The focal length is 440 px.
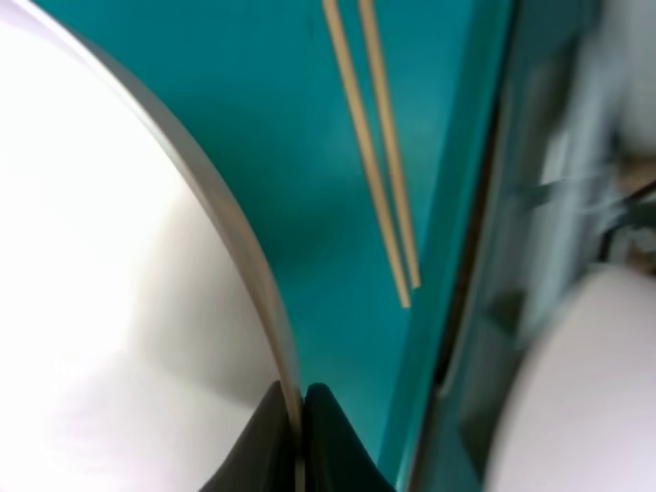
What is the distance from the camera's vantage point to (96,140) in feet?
0.32

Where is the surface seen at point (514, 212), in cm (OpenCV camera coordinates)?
(7.8, -1.4, 19.0)

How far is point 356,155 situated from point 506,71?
0.254 feet

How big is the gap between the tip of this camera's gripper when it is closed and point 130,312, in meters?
0.05

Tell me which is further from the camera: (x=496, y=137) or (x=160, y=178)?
(x=496, y=137)

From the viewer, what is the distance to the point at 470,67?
21.4 centimetres

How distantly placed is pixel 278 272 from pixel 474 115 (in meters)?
0.12

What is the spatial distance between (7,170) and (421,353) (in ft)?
0.64

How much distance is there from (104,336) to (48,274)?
0.02 metres

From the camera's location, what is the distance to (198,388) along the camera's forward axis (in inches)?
4.16

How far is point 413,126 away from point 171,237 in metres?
0.15

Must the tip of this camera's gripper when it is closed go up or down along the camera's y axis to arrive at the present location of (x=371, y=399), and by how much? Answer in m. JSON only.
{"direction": "down", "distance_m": 0.048}

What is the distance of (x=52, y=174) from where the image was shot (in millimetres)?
101

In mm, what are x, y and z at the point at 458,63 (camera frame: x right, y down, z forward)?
(62, -87, 215)

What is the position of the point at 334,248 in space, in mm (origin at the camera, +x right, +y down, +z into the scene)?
(3, 1, 232)

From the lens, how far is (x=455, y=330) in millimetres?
221

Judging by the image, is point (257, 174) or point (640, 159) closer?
point (640, 159)

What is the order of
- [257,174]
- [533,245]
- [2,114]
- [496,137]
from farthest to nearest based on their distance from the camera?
1. [257,174]
2. [496,137]
3. [533,245]
4. [2,114]

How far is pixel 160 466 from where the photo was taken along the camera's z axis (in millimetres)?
111

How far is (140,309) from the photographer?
0.11 m

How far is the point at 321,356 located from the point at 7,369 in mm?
152

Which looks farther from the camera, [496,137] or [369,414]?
[369,414]

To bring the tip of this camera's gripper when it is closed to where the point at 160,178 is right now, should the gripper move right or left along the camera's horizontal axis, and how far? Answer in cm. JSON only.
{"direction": "left", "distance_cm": 3.1}

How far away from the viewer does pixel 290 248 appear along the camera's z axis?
23.5 centimetres

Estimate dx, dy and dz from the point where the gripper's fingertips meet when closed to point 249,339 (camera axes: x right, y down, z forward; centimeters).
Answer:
(-1.1, -1.3, 0.4)

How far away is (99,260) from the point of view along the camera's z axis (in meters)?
0.11

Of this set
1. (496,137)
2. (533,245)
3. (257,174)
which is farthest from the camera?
(257,174)
